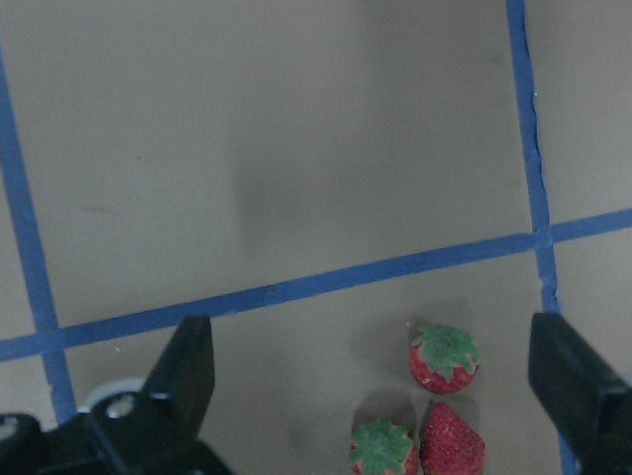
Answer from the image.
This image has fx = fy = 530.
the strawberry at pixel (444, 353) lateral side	right
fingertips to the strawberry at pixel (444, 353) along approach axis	7 cm
